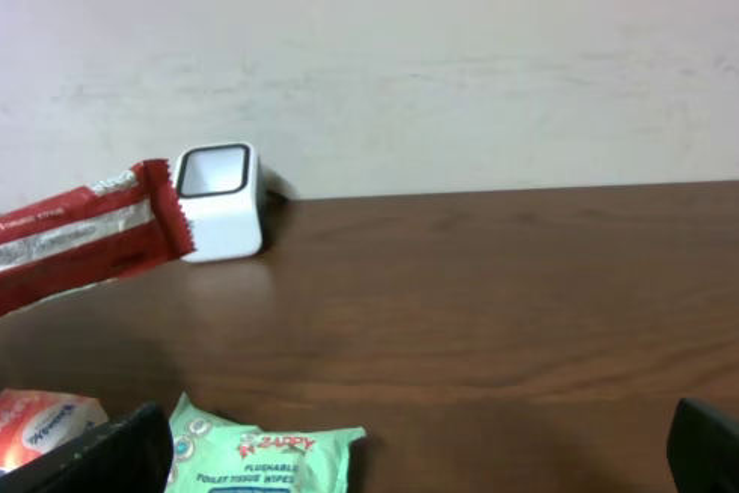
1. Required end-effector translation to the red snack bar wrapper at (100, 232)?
129 mm to the left / 3 mm up / 112 mm forward
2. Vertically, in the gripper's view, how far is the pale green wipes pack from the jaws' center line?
125 mm down
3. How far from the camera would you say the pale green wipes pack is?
241 mm
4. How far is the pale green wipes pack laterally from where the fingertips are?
79 mm to the left
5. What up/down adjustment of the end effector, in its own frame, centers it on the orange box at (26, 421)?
125 mm down
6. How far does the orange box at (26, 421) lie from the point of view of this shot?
280 mm
